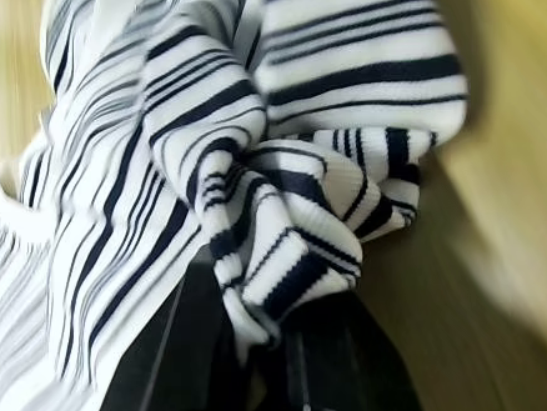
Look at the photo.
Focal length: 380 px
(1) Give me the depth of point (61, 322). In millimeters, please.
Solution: 144 millimeters
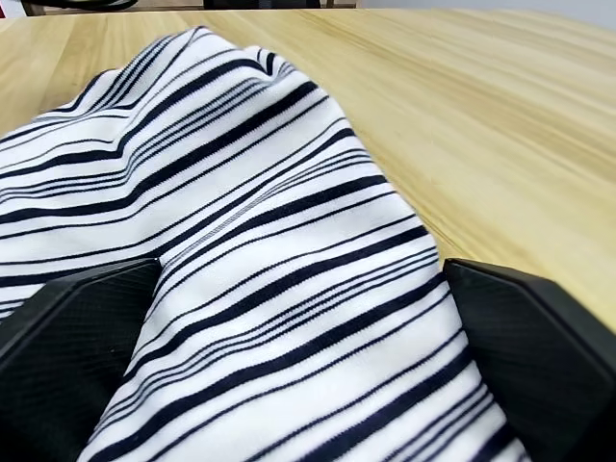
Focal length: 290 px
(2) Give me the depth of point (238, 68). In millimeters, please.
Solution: 118 millimeters
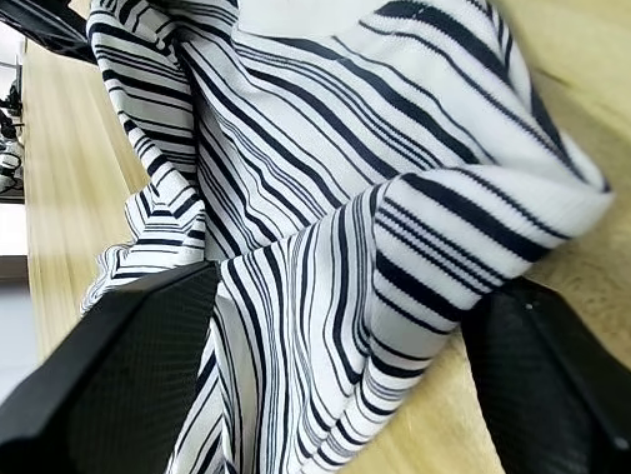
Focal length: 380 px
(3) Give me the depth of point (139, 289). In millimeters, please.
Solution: 73 millimeters
